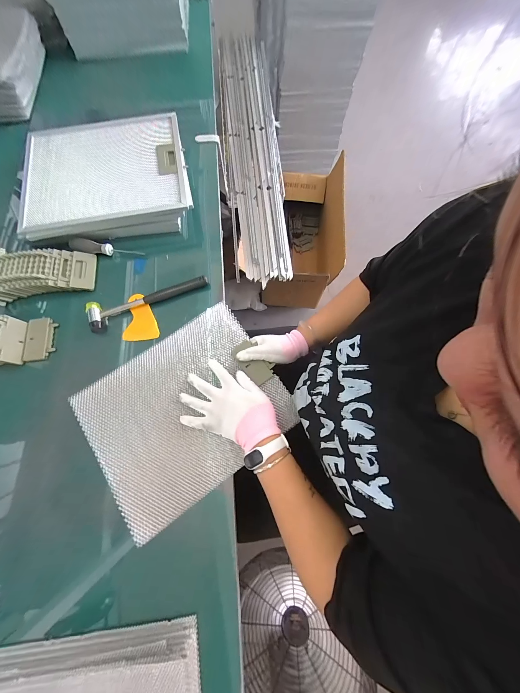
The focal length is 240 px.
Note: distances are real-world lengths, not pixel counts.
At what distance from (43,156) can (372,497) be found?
2.843ft

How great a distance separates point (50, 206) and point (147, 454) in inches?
22.29

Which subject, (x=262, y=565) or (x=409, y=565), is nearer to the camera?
(x=409, y=565)

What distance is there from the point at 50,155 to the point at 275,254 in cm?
55.6

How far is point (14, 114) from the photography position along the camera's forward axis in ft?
2.04

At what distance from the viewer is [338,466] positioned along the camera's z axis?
0.28 m

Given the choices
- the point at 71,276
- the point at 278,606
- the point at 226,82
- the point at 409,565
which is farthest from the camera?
the point at 226,82

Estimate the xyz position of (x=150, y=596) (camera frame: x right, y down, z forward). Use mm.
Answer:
(-310, 706, 670)

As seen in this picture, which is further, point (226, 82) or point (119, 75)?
point (226, 82)

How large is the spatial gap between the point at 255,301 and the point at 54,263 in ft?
2.83

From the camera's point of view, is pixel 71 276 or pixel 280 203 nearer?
pixel 71 276

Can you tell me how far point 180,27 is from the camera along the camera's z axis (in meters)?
0.68

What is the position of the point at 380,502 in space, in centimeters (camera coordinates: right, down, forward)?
(11.8, 15.2, 23.1)

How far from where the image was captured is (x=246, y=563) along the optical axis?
82.5 centimetres

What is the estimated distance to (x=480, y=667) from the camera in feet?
0.53

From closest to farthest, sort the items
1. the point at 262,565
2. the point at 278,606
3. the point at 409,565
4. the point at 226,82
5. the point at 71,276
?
the point at 409,565 → the point at 71,276 → the point at 278,606 → the point at 262,565 → the point at 226,82

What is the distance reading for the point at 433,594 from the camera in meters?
0.19

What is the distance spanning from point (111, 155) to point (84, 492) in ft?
3.36

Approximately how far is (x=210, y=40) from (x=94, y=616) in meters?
1.83

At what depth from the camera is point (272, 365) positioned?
451 mm

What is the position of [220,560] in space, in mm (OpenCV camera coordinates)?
(-128, 689, 763)

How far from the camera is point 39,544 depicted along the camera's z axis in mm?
682

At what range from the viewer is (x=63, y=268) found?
0.48 metres
